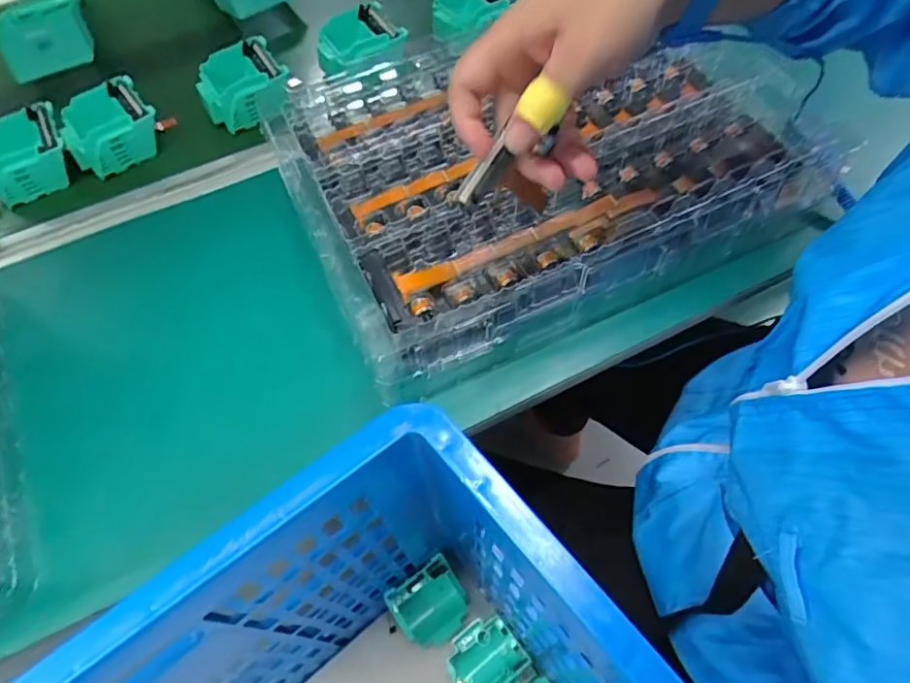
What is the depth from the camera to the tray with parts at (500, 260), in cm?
44.8
